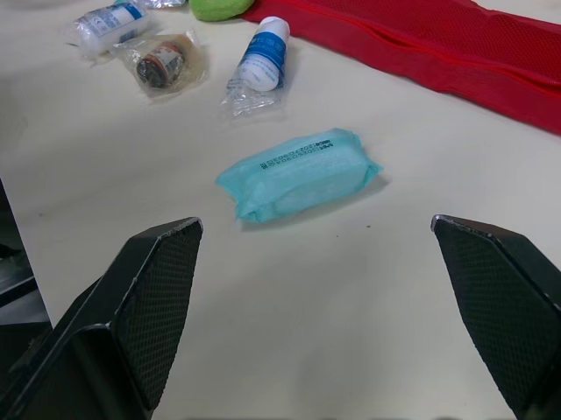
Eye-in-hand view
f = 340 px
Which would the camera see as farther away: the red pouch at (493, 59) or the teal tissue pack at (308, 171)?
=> The red pouch
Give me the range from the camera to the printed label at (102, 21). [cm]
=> 31.7 cm
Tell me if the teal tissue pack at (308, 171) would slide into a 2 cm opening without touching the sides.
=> No
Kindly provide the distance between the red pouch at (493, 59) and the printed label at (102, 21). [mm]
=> 359 mm
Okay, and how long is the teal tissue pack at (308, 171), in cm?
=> 8.3 cm
